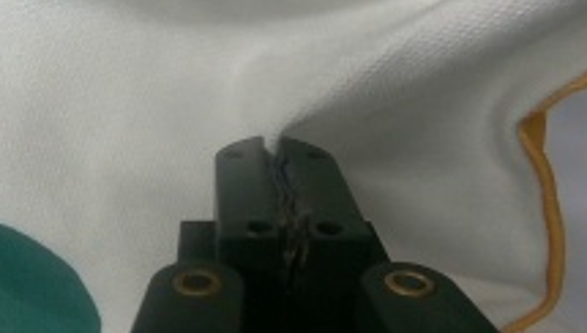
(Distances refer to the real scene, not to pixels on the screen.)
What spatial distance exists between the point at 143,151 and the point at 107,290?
45 millimetres

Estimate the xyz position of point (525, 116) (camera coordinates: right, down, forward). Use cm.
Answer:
(4.8, -1.1, 13.2)

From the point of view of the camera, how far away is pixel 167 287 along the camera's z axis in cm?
7.0

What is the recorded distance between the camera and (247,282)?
0.266ft

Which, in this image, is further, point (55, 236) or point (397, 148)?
point (55, 236)

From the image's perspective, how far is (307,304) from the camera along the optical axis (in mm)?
81

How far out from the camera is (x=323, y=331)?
82 millimetres

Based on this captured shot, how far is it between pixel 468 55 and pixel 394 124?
3.0cm

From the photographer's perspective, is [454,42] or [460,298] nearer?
[460,298]

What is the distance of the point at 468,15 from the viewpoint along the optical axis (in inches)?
3.93

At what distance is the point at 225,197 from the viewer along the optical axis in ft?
0.296

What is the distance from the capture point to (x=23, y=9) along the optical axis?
167 mm

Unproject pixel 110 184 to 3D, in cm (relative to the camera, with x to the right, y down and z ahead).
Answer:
(-5.4, 0.5, 17.1)

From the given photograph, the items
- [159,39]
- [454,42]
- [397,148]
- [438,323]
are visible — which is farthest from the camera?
[159,39]

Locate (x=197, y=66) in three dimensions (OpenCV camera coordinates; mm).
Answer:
(-27, -28, 163)

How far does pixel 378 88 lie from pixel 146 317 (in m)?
0.066

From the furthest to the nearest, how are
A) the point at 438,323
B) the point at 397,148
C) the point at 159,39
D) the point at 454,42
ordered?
1. the point at 159,39
2. the point at 397,148
3. the point at 454,42
4. the point at 438,323

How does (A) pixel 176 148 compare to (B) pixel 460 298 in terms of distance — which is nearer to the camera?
(B) pixel 460 298

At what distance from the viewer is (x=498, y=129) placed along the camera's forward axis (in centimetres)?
13.7

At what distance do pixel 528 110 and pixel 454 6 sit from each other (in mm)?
39

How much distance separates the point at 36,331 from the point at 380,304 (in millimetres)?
146

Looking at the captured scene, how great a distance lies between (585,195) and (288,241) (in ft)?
0.668

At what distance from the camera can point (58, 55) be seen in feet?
0.552
